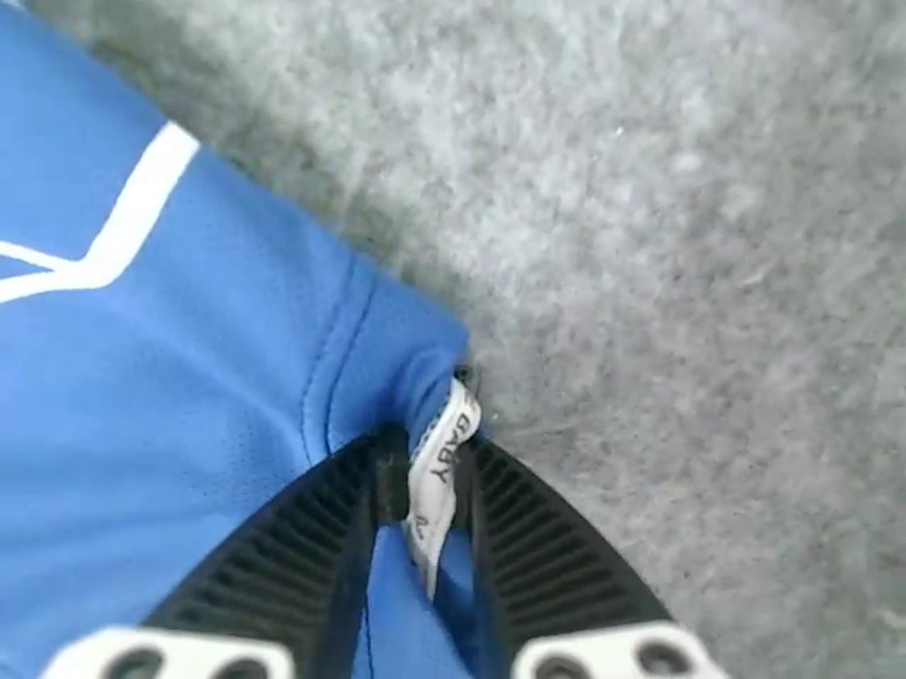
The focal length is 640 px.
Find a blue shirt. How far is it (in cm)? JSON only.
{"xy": [170, 423], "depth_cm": 12.3}
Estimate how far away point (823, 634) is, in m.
0.155
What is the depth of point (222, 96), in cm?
11.3
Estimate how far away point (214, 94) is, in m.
0.113
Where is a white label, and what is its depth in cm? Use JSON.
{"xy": [443, 423], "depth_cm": 12.1}
